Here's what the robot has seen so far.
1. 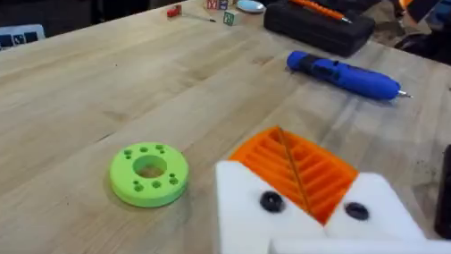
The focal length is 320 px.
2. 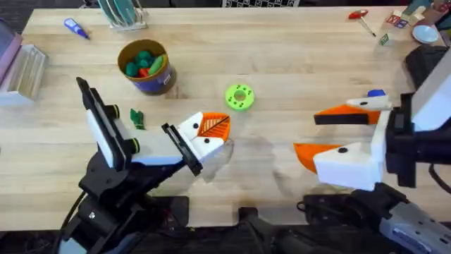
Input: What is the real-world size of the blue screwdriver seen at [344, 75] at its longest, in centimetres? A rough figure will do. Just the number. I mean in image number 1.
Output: 23
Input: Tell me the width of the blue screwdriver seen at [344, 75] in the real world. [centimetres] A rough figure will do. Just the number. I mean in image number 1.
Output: 5
